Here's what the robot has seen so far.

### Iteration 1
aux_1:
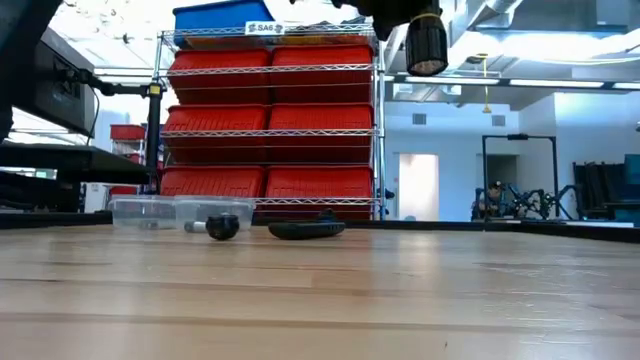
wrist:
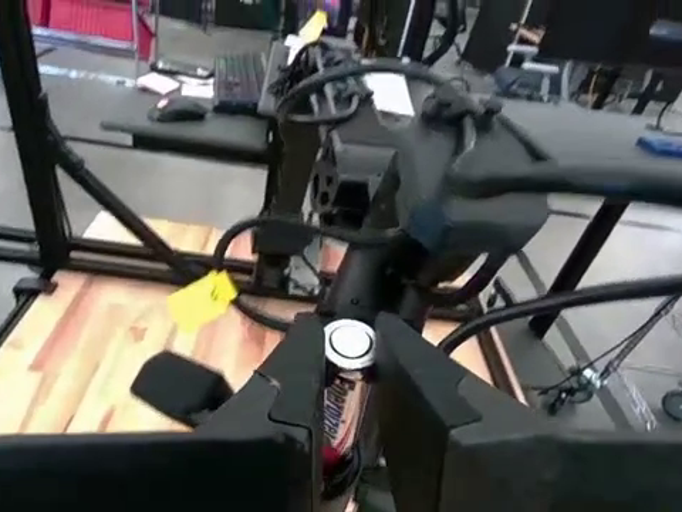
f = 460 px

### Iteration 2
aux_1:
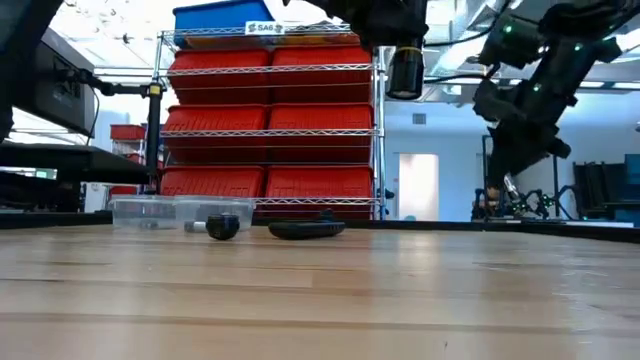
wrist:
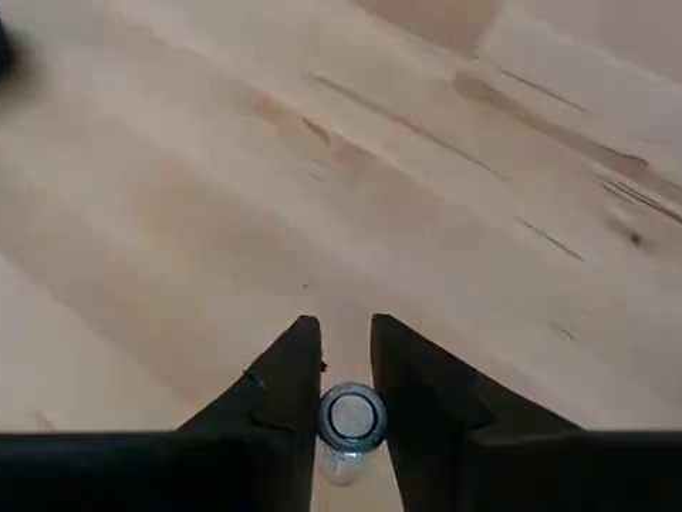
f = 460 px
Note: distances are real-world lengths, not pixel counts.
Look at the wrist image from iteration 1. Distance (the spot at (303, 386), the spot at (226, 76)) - 125.7 cm
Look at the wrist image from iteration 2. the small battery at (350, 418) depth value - 8.8 cm
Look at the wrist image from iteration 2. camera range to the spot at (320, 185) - 19.6 cm
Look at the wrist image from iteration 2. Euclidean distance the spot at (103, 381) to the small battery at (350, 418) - 14.7 cm
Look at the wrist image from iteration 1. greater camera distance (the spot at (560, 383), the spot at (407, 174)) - The spot at (560, 383)
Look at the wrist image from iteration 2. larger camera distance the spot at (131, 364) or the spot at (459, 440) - The spot at (131, 364)
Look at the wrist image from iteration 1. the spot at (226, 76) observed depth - 118.7 cm
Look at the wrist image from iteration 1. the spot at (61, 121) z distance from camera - 258.3 cm
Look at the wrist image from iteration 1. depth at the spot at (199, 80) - 119.0 cm
